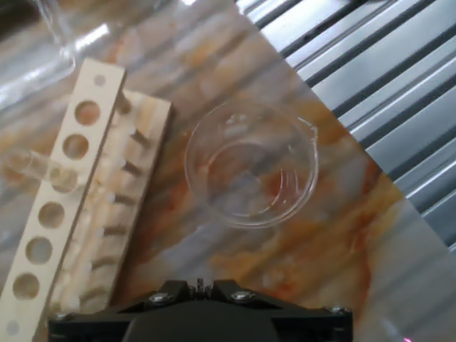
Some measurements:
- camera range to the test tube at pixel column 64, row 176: 0.342 m.
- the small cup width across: 0.130 m.
